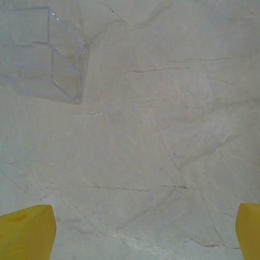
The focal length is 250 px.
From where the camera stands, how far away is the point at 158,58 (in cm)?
24.2

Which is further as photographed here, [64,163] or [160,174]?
[64,163]

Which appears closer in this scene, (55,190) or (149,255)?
(149,255)

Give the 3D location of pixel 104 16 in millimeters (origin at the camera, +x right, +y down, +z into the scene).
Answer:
(-28, -126, 274)

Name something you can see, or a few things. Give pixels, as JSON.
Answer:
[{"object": "clear plastic box", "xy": [33, 49]}]

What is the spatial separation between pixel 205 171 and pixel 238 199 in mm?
36

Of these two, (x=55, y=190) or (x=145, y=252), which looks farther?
(x=55, y=190)

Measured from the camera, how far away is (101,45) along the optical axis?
27.5 centimetres

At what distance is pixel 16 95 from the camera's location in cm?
34.0

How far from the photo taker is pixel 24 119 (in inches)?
13.01

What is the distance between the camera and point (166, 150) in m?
0.237

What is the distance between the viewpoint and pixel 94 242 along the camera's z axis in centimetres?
27.4

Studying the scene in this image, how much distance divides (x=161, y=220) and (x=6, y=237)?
0.190 m

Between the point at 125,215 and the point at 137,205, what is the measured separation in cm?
1.8

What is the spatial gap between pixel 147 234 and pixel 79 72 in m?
0.190

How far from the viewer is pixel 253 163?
0.657 feet

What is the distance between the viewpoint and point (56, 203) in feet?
0.989

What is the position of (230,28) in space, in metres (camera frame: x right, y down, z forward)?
(0.087, -0.088, 0.211)
